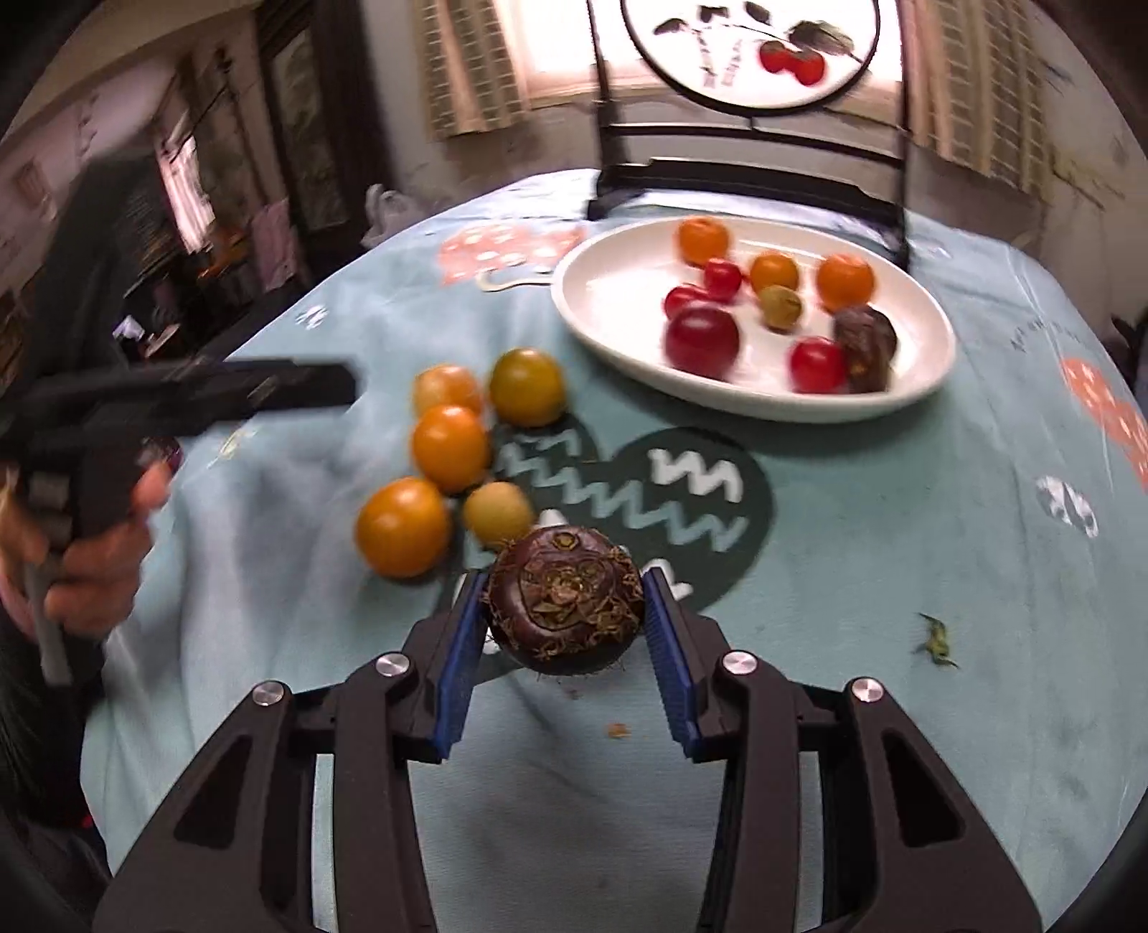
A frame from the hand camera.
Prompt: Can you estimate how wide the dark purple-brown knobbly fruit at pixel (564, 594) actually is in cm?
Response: Roughly 4.0 cm.

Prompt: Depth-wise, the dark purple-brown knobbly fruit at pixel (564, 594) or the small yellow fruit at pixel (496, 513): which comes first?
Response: The dark purple-brown knobbly fruit.

